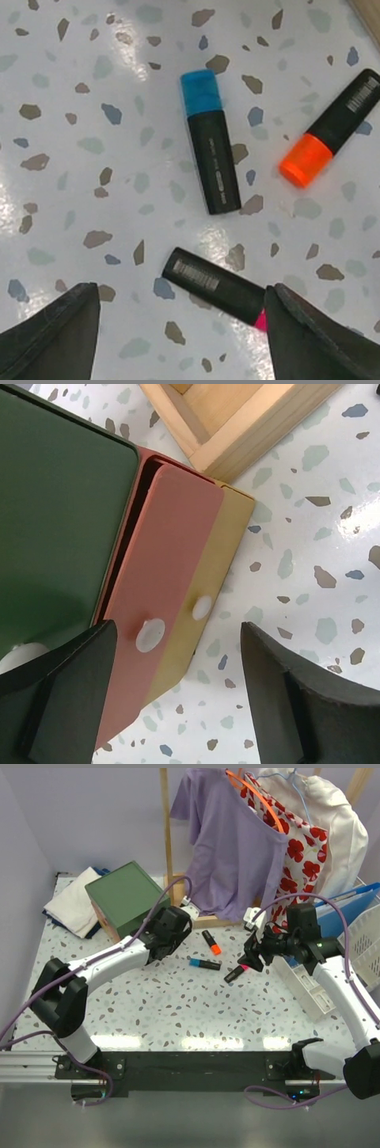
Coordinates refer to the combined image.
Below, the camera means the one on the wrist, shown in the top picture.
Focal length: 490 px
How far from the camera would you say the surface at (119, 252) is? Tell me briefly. From the viewpoint of this photo, the surface at (119, 252) is 13.6 inches away.
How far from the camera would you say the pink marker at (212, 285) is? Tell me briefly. From the viewpoint of this photo, the pink marker at (212, 285) is 12.9 inches away.
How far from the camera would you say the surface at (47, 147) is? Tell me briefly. From the viewpoint of this photo, the surface at (47, 147) is 14.1 inches away.
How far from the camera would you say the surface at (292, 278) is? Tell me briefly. From the viewpoint of this photo, the surface at (292, 278) is 13.6 inches away.
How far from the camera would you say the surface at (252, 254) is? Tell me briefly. From the viewpoint of this photo, the surface at (252, 254) is 13.7 inches away.
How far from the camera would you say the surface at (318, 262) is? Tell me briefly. From the viewpoint of this photo, the surface at (318, 262) is 13.8 inches away.
